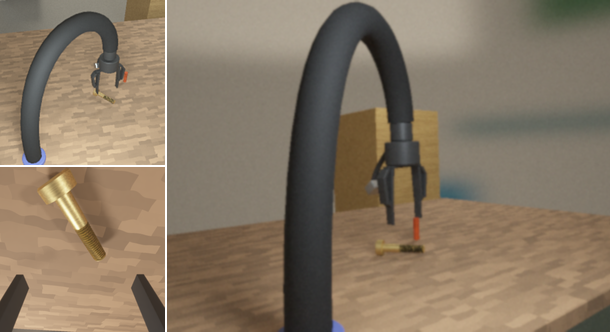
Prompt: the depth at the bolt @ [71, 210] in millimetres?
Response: 123 millimetres

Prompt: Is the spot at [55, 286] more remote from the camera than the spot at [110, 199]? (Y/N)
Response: Y

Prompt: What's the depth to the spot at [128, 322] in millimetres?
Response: 366 millimetres

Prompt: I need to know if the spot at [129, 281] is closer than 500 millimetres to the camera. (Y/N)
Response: Y

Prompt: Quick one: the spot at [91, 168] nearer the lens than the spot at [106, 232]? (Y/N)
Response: Y

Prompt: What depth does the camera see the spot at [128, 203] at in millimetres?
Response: 149 millimetres

